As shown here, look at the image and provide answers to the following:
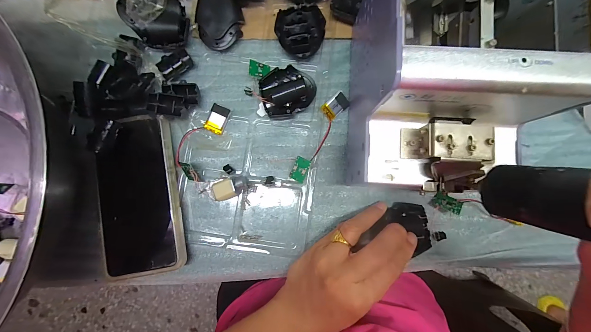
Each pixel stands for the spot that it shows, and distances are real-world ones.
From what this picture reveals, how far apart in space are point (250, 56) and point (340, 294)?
0.264m

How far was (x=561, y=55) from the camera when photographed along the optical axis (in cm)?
14.1

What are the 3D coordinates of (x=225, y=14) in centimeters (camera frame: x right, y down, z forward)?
(-7.6, -16.6, 27.6)

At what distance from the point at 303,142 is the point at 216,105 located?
10.5 centimetres

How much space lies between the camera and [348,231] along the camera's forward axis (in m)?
0.240

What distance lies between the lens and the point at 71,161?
24.7 cm

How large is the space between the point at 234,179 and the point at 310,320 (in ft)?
0.501

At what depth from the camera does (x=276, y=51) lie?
29.6 centimetres

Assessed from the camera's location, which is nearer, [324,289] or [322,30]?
[324,289]

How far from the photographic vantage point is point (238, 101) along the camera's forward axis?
0.952ft

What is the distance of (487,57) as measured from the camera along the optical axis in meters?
0.143

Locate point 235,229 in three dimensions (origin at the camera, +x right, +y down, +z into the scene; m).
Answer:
(-0.065, 0.069, 0.274)

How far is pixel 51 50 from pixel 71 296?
116.7 centimetres

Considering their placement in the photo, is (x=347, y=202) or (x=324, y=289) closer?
(x=324, y=289)

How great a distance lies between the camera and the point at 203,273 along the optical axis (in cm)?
27.9

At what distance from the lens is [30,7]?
302 millimetres

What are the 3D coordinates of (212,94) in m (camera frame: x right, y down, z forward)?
(-0.096, -0.084, 0.293)

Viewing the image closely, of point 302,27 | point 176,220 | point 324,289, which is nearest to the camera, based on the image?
point 324,289

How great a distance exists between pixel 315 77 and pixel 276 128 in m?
0.075

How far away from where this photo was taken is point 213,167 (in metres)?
0.282

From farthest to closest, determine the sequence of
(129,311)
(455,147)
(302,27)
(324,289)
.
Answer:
(129,311), (302,27), (324,289), (455,147)

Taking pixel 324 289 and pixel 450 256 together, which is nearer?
pixel 324 289

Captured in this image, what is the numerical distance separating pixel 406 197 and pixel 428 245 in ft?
0.174
